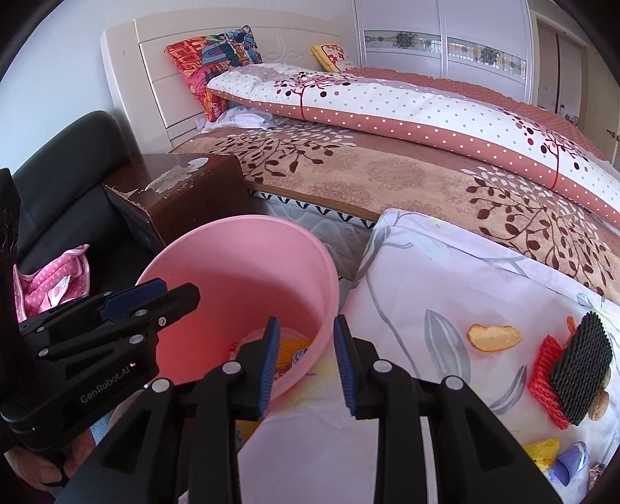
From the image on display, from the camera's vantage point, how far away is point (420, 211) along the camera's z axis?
11.68 inches

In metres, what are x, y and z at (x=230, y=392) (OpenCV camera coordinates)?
(-0.026, 0.043, 0.068)

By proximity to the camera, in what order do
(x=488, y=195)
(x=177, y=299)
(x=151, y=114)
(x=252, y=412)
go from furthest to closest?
(x=151, y=114), (x=488, y=195), (x=177, y=299), (x=252, y=412)

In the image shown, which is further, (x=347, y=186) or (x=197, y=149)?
(x=197, y=149)

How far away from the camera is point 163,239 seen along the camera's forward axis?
297 millimetres

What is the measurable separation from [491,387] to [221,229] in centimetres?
33.7

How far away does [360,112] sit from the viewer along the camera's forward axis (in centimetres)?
43.9

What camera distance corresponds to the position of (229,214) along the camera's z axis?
38.7 centimetres

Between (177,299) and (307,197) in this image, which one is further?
(307,197)

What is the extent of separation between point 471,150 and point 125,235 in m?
0.911

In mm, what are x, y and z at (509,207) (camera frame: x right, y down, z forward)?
(320, -88, 271)

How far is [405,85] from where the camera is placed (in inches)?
15.84

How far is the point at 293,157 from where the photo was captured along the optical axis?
0.429m

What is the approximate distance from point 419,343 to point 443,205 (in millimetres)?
213

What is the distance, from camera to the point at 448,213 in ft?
0.940

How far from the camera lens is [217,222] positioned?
0.906ft

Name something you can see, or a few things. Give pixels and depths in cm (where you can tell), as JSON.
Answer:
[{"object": "yellow wrapper", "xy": [543, 449]}, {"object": "red foam net", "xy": [543, 382]}, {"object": "white leaf-print sheet", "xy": [445, 278], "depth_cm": 22.2}, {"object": "walnut", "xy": [599, 405]}, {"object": "pale dried peel", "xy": [493, 337], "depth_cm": 15.9}]

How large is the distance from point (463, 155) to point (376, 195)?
25.8 cm
